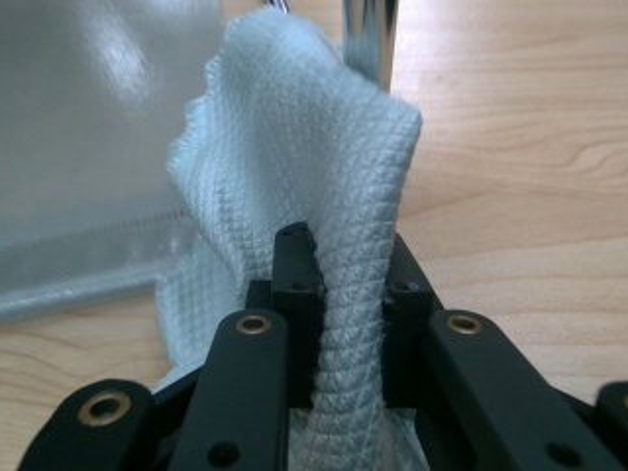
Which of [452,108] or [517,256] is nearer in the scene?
[517,256]

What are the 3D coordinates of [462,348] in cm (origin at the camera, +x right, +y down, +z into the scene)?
(2.3, 1.7, 6.6)

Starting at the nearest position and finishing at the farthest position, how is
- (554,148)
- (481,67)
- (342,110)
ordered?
(342,110) < (554,148) < (481,67)

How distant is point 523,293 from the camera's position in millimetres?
131

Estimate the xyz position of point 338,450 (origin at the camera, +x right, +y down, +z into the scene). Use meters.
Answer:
(0.004, 0.038, 0.075)

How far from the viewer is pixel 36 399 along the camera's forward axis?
0.117m

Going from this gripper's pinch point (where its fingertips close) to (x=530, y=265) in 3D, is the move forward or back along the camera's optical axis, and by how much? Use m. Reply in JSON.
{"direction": "forward", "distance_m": 0.023}

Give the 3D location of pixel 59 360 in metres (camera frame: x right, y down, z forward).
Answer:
(-0.075, 0.037, 0.123)

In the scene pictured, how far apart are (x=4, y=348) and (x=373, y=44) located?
0.442 ft

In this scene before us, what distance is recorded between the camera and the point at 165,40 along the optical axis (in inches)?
8.27

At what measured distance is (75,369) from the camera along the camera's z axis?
12.1cm

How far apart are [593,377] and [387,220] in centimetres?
8.2

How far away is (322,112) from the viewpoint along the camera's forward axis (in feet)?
0.292

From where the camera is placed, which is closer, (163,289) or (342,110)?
(342,110)

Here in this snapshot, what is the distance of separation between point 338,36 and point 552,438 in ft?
0.657

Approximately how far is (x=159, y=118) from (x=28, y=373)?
10.8cm

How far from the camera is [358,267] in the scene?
0.080 metres

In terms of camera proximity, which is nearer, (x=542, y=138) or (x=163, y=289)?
(x=163, y=289)

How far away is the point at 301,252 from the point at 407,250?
0.022m

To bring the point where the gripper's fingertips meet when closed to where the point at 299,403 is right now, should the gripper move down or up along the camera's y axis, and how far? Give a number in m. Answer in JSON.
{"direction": "down", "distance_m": 0.024}

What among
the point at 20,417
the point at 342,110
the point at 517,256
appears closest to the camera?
the point at 342,110

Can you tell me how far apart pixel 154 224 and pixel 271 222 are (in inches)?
2.50

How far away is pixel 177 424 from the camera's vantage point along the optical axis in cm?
6.4

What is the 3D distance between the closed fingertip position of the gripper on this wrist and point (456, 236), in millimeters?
52

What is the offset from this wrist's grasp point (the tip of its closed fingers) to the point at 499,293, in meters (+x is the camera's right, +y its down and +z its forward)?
(0.051, 0.011, 0.018)

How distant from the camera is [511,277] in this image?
5.27 inches

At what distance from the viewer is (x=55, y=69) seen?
20.0 cm
